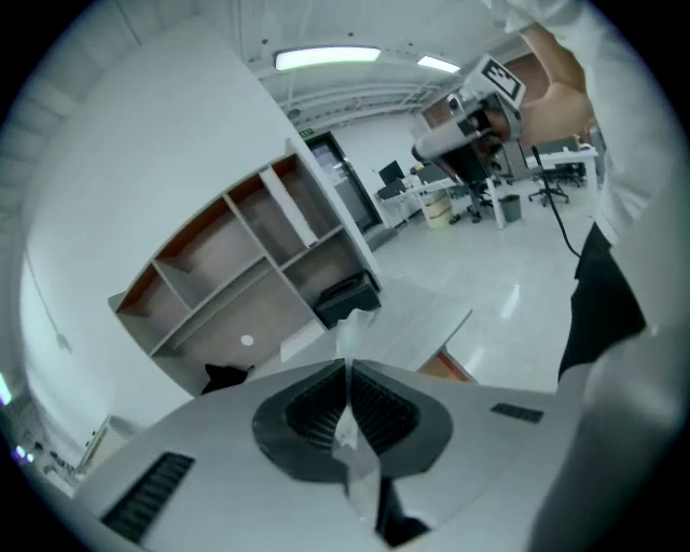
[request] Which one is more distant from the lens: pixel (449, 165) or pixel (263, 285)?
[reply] pixel (263, 285)
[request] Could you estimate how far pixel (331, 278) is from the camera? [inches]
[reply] approx. 26.0 inches
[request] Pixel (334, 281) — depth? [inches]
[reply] approx. 26.3 inches
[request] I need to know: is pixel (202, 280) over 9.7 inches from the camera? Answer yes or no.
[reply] yes
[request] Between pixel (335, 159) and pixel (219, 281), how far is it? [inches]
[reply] approx. 138.3 inches
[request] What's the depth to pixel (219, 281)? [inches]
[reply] approx. 20.2 inches
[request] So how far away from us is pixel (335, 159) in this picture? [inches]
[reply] approx. 116.0 inches
